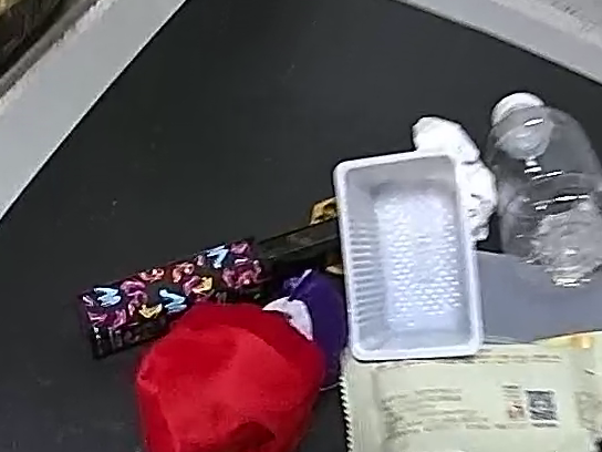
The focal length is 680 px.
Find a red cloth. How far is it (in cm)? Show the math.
Pixel: (229, 382)
Endpoints: (136, 388), (316, 394)
Span in pixels = √((316 - 136)² + (394 - 388)²) = 180 px
Physical span ≈ 6.4 cm
Depth = focal length × physical span / span in pixels = 680 × 6.4 / 180 = 24.2 cm
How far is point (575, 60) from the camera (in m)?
0.43
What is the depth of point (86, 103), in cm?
36.5
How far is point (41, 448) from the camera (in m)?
0.26
